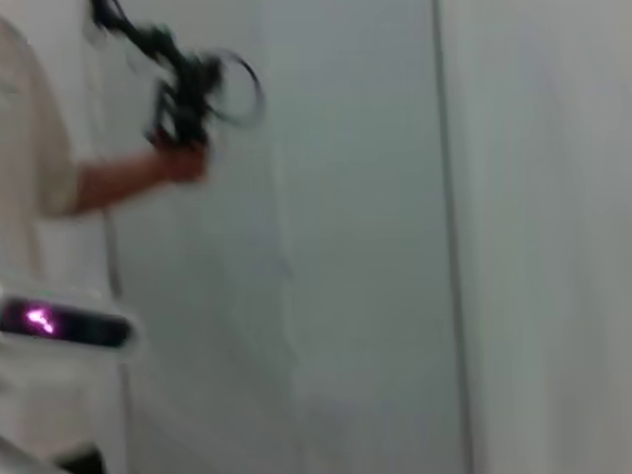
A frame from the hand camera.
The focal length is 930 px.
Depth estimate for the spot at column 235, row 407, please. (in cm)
The spot at column 235, row 407 sits about 204.2 centimeters away.

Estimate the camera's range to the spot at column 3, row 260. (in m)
It's roughly 1.228 meters from the lens.

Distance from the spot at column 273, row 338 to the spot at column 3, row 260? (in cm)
My estimate is 90.1 centimeters.

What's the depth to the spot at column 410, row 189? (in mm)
Depth: 2074 millimeters.

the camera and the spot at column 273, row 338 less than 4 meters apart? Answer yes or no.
yes

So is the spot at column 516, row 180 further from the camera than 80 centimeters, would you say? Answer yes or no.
yes

